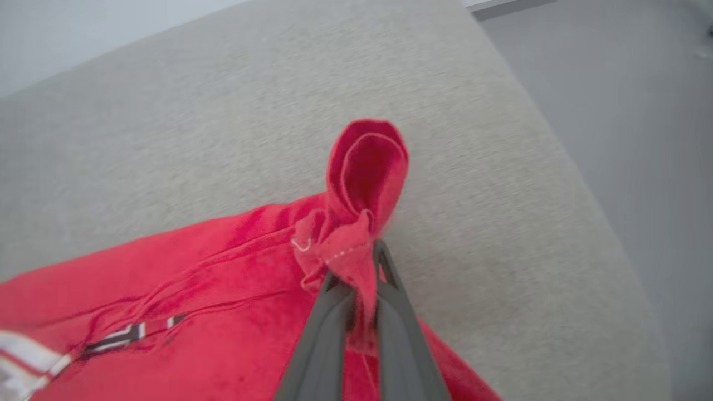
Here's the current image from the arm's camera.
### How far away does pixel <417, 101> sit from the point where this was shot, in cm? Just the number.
25.8

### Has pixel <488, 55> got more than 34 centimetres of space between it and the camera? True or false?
false

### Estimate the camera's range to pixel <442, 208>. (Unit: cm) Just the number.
21.4

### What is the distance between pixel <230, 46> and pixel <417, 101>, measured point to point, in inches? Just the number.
8.7

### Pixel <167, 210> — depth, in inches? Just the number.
8.6

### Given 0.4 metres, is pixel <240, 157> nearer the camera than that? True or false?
true

